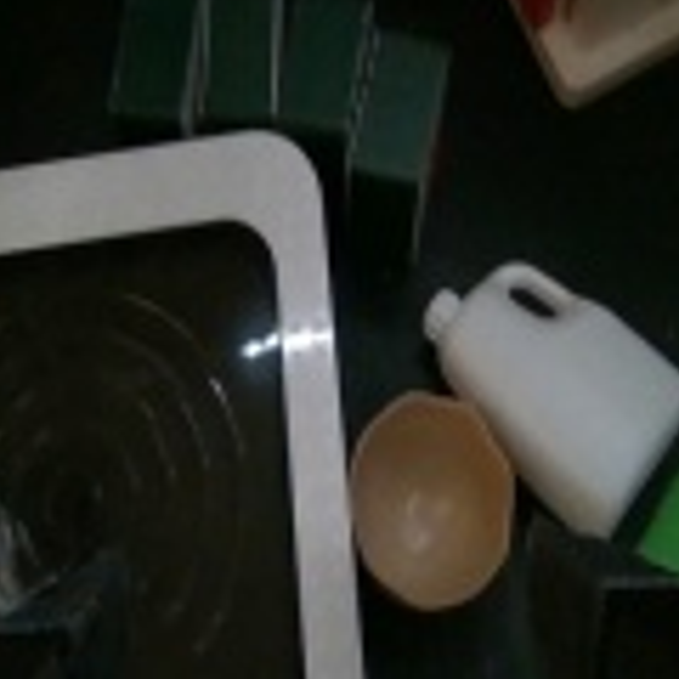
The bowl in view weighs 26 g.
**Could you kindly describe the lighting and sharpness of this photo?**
Dim and rather blurry.

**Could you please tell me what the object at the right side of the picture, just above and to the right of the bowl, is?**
It is a white plastic jug with a built-in handle.

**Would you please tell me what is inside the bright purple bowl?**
The bowl is tan-orange, not purple, and looks empty.

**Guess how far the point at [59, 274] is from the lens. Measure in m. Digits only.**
0.270

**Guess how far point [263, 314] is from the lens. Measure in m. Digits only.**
0.262

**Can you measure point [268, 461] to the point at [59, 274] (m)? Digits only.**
0.080

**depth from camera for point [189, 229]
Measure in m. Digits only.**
0.272

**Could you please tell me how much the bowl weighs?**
The bowl weighs 26 g.

